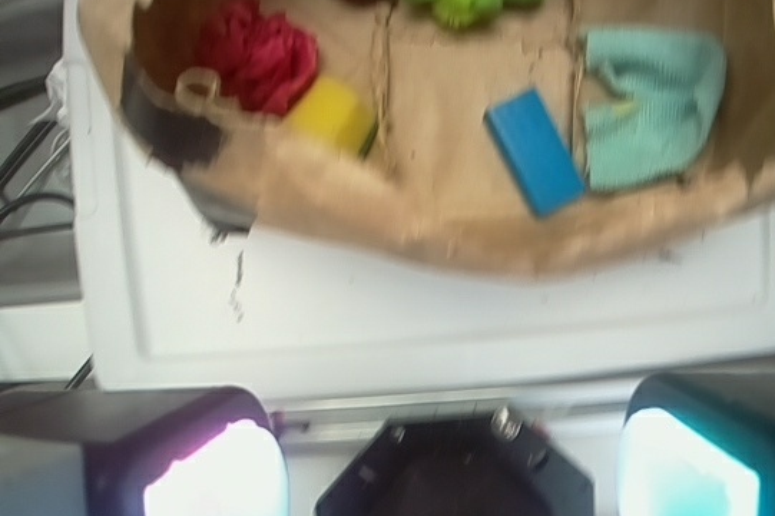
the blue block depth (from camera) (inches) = 9.8
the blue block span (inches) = 2.5
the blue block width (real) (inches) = 1.2
